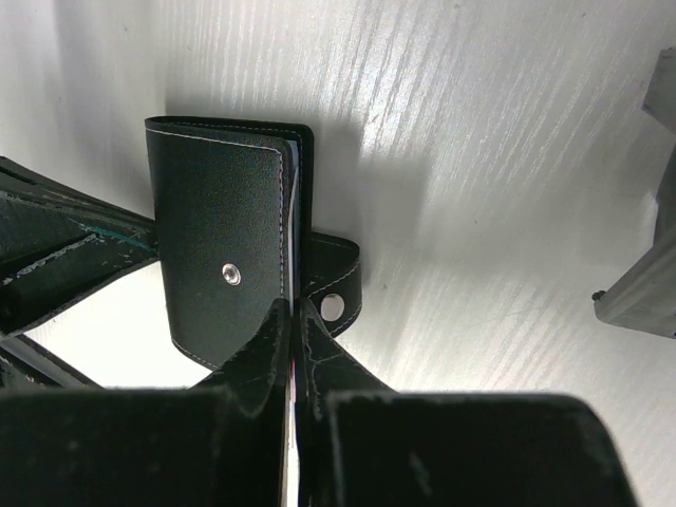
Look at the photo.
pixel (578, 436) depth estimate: 3 centimeters
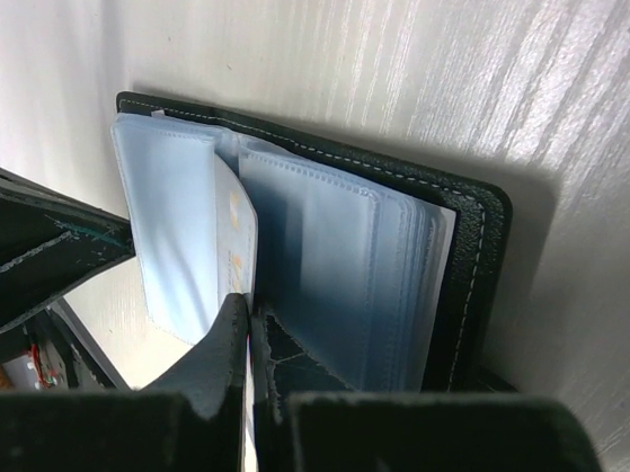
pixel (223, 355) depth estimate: 9 centimeters
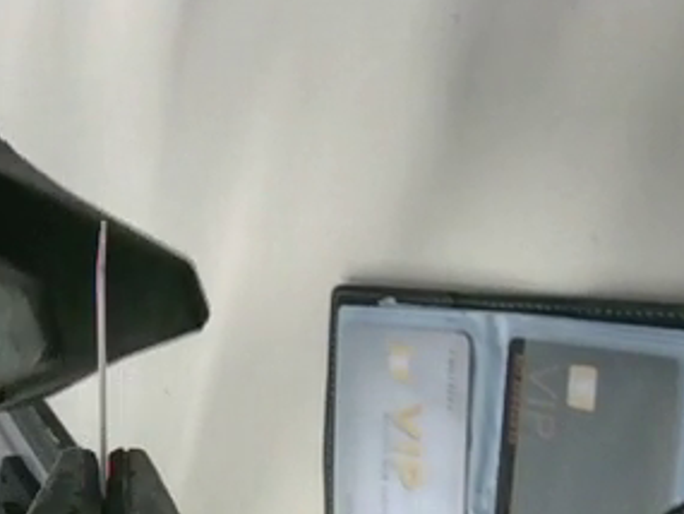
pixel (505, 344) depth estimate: 30 centimeters
